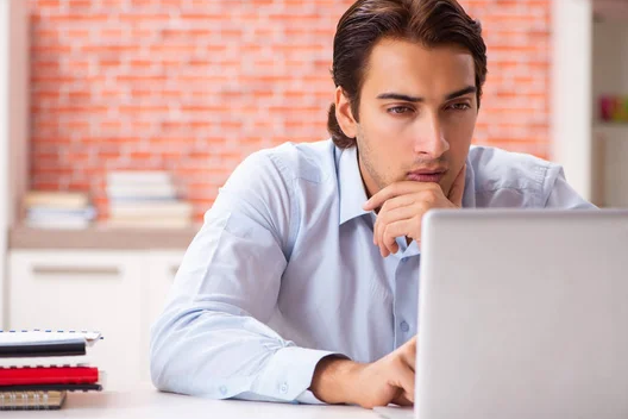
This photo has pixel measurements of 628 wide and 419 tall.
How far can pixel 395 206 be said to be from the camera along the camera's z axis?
1.64m

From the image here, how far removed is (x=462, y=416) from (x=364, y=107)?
0.93 m

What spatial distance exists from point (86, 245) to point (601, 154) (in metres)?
2.22

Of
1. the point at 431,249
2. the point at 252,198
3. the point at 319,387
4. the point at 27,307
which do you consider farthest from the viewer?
the point at 27,307

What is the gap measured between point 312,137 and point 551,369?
3370mm

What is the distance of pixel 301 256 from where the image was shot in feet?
6.13

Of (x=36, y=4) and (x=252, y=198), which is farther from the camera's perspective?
(x=36, y=4)

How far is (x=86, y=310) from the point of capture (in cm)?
385

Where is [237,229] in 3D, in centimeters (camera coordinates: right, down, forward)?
(-14, 4, 178)

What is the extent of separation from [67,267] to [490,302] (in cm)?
306

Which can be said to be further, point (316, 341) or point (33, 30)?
point (33, 30)

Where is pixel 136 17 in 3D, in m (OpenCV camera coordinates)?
(-0.81, -0.87, 4.36)

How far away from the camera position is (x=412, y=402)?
4.40 ft

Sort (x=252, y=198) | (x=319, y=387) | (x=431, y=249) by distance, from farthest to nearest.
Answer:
(x=252, y=198)
(x=319, y=387)
(x=431, y=249)

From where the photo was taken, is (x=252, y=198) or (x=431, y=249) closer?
(x=431, y=249)

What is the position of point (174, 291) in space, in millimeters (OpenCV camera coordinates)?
(-245, 143, 1686)

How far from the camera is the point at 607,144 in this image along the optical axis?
4179mm

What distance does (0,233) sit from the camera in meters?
3.89

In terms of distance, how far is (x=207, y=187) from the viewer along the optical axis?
440 cm

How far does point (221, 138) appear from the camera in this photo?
439 centimetres

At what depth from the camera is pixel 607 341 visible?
1.07 m

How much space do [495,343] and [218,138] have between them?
3426 mm

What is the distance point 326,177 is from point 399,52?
1.01 ft
